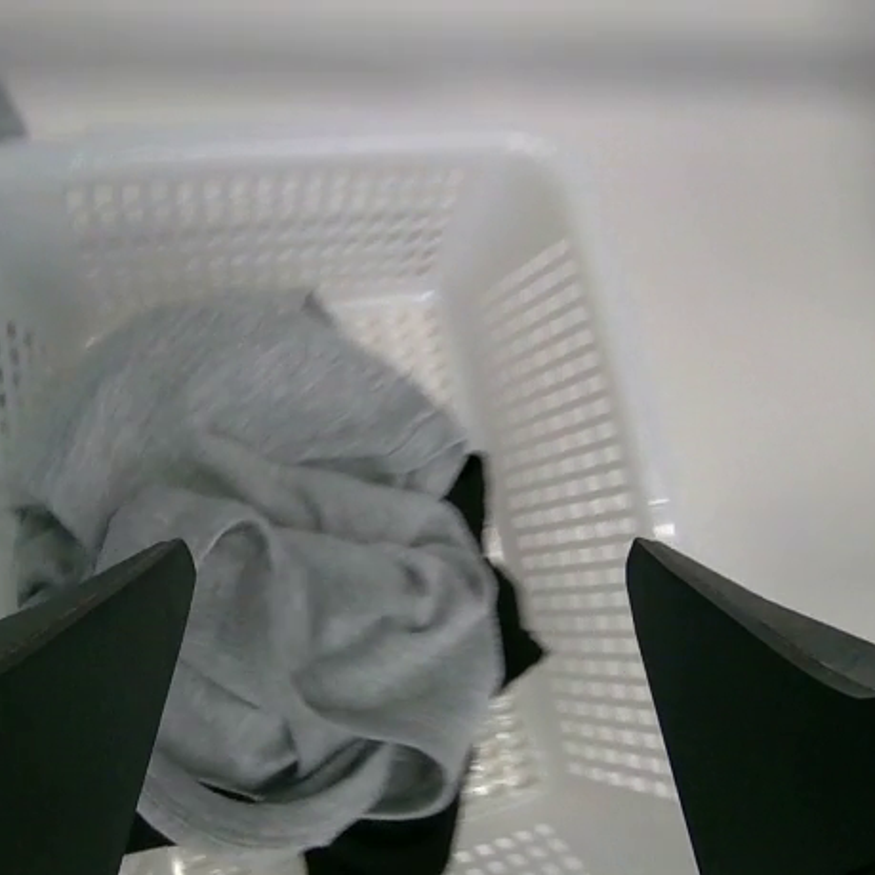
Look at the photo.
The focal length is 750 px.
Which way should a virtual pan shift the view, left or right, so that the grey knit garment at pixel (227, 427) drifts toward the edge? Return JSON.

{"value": "right"}

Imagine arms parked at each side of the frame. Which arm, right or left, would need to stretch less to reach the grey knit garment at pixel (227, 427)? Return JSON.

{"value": "left"}

